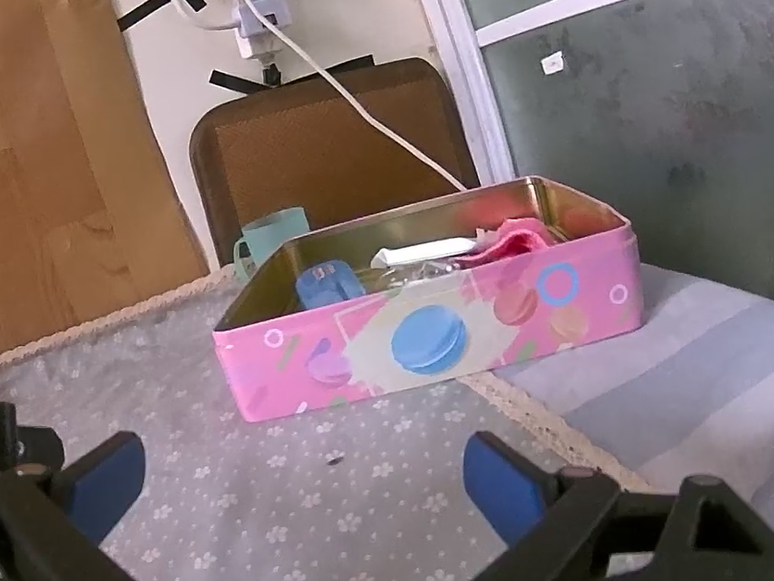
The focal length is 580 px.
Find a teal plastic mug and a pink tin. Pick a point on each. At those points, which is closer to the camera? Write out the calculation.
Teal plastic mug: pixel (255, 231), depth ≈ 63.9 cm
Pink tin: pixel (285, 359), depth ≈ 31.0 cm
Comparison: 31.0 < 63.9
Answer: pink tin
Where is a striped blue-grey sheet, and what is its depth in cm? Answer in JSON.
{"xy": [731, 384], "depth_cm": 22.8}
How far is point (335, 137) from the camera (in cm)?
64.7
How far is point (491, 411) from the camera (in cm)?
28.5
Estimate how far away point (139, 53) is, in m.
0.617
